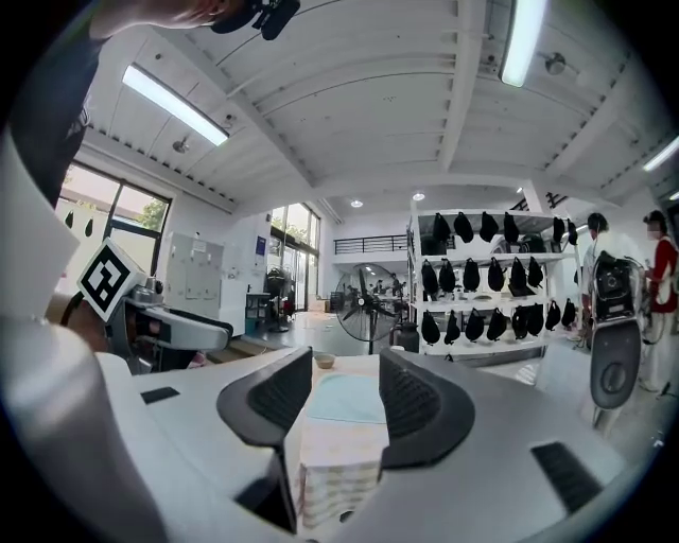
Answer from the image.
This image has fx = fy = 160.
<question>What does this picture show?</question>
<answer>A fisheye view past two black gripper fingers toward a table with a checked cloth, in a bright white room with a large fan, shelves hung with black items, and people on the right.</answer>
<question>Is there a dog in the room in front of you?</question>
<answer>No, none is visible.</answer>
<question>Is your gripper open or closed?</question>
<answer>It's open.</answer>
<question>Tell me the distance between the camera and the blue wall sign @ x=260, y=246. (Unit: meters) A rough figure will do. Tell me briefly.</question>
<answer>About 3.8 m.</answer>
